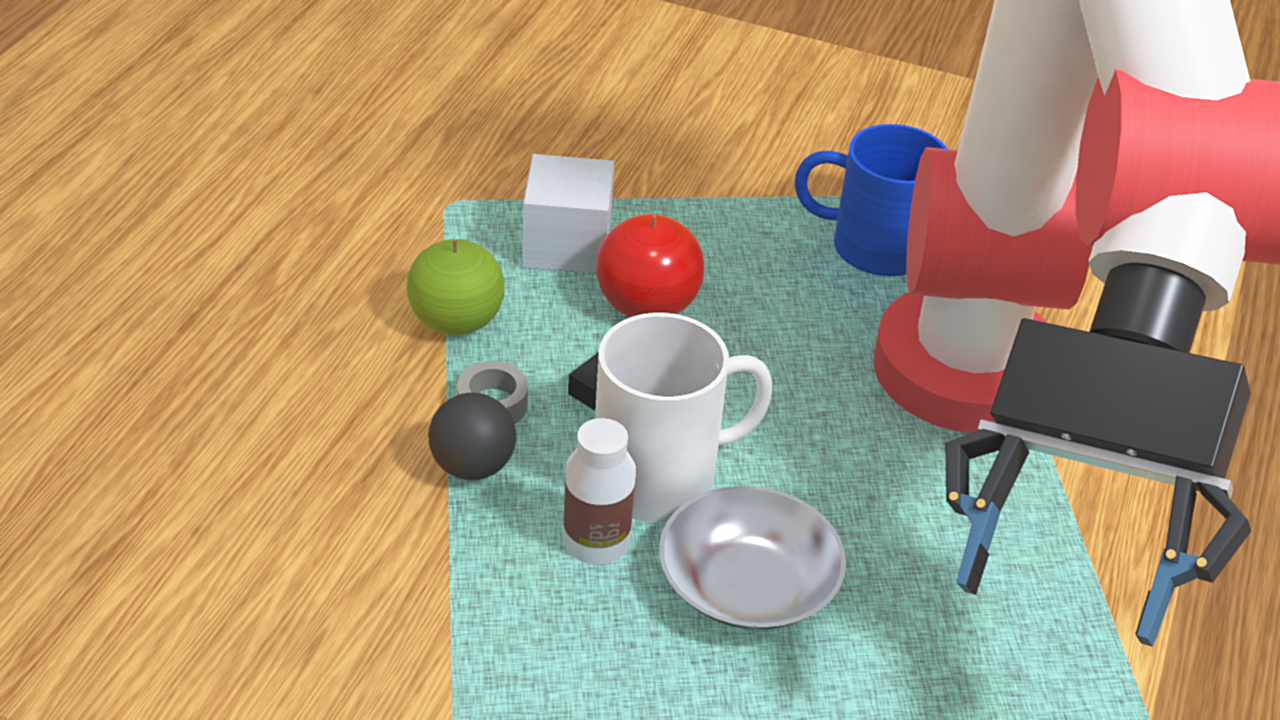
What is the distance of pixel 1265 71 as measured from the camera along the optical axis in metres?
3.11

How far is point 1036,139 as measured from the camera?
1047 mm

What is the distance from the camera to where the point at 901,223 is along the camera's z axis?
128.5cm

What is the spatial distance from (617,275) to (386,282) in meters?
0.18

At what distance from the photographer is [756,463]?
1.16 m

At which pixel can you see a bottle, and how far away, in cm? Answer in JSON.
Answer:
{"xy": [599, 494], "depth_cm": 104.7}

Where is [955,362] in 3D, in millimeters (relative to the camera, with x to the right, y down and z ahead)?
(215, 2, 1189)

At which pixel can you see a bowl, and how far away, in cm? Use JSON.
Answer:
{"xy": [752, 557], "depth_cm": 109.6}

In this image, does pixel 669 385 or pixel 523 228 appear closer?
pixel 669 385

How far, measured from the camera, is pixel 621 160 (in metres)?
1.41

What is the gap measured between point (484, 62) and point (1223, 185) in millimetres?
766

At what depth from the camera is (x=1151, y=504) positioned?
1.16 meters

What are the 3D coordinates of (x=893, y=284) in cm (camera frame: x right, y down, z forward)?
(19.0, -5.7, 131.2)

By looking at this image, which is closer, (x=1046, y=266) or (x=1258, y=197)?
(x=1258, y=197)

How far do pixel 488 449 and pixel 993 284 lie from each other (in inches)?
13.43

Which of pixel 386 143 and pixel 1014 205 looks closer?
pixel 1014 205

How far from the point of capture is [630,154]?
4.649 feet

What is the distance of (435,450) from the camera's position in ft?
3.64

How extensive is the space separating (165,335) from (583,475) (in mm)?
358
